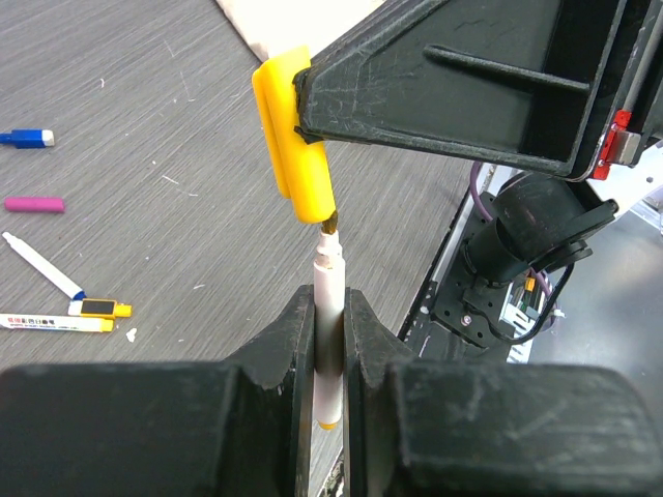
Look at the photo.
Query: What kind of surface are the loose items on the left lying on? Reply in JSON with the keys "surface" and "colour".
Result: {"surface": "tabletop with a wood-grain look", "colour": "grey"}
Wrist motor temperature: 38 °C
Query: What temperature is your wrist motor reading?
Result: 38 °C
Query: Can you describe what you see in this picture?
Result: Black gripper fingers hold a white marker upright while another black gripper holds a yellow piece at its dark tip, above a grey table with a few markers and caps on it.
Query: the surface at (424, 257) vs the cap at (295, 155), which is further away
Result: The surface at (424, 257), it's more distant.
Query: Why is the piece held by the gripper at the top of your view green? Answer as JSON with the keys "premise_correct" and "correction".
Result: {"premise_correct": false, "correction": "The piece held by the upper gripper is yellow, not green."}
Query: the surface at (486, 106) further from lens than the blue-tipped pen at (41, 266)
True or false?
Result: False
